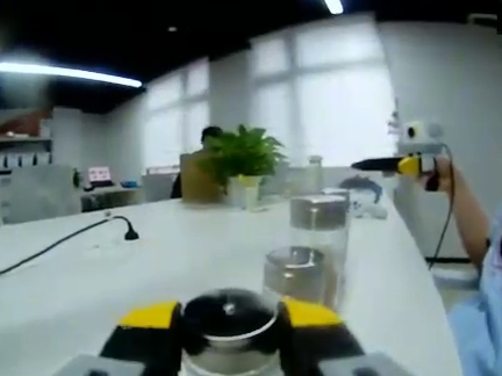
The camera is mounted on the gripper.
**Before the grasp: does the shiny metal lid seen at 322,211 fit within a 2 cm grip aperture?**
no

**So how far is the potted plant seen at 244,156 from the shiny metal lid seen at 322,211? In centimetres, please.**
Close to 88.1 cm.

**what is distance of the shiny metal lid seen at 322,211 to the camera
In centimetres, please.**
I'd estimate 20.3 cm.

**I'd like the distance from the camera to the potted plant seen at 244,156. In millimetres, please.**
Depth: 1062 mm.

